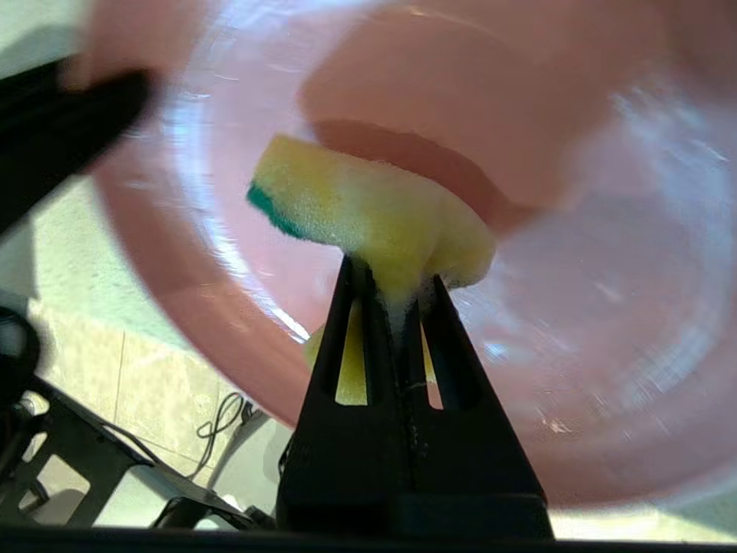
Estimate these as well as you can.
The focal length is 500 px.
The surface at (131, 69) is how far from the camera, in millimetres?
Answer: About 149 millimetres
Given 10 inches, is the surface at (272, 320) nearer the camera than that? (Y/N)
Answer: Y
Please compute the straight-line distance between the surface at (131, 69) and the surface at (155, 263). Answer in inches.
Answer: About 2.9 inches
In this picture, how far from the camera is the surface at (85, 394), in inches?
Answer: About 63.1 inches
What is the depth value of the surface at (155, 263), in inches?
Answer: About 7.5 inches
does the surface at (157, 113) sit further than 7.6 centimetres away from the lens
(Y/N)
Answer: Y
